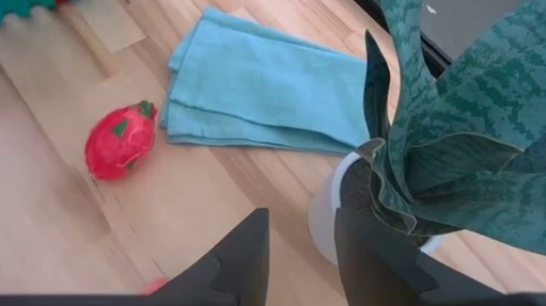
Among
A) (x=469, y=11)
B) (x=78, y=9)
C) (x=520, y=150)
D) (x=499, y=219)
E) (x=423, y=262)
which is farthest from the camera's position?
(x=469, y=11)

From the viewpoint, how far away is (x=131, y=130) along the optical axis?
28.4cm

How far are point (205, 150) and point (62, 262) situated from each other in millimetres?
151

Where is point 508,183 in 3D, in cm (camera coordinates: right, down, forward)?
(12.6, 1.7, 18.3)

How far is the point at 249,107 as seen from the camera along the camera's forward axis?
35.1 cm

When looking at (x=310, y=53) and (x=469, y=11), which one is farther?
(x=469, y=11)

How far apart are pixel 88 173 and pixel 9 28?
0.187m

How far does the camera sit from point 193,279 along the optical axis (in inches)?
2.41

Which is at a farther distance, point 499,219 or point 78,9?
point 78,9

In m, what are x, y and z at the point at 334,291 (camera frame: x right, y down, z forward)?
(0.054, 0.122, 0.300)

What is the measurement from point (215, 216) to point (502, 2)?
213.4 cm

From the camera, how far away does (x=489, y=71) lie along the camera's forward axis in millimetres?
176

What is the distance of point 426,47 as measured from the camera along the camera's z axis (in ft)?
1.376

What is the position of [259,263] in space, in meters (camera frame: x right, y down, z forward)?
(-0.003, 0.024, 0.073)

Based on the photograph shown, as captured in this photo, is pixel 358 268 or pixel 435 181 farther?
pixel 435 181

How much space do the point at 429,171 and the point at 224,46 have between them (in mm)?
265

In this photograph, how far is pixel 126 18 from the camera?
1.259 ft

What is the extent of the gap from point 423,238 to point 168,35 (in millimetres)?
325

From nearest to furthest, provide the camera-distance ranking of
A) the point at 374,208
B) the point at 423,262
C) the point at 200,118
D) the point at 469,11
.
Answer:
the point at 423,262 < the point at 374,208 < the point at 200,118 < the point at 469,11

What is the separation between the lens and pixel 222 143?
33.6 centimetres

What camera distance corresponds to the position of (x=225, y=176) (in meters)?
0.328

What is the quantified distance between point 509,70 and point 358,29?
0.288 m

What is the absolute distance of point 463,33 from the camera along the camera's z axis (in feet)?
5.474
